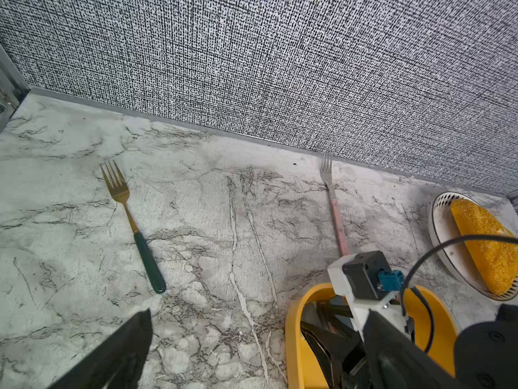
Of the two ends of the x-interval covering the pink-handled fork at (327, 161) and the green-handled fork at (115, 181), which, left or right, is set by the green-handled fork at (115, 181)? Left.
In pixel coordinates, is x of the pink-handled fork at (327, 161) minus x of the green-handled fork at (115, 181) negative or positive? Positive.
